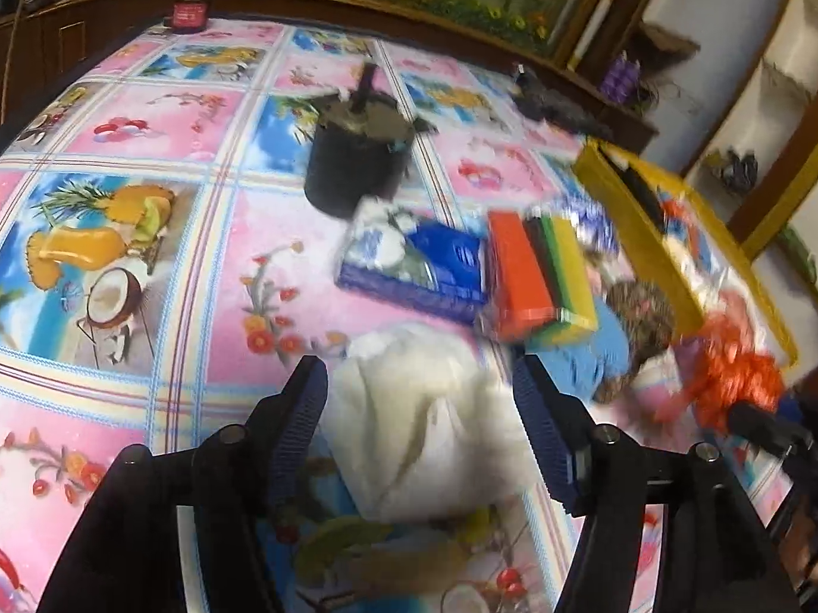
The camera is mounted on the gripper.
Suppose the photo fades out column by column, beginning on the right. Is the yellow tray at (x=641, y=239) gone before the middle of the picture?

yes

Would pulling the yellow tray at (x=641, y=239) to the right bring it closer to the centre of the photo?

no

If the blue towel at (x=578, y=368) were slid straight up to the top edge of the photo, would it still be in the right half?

yes

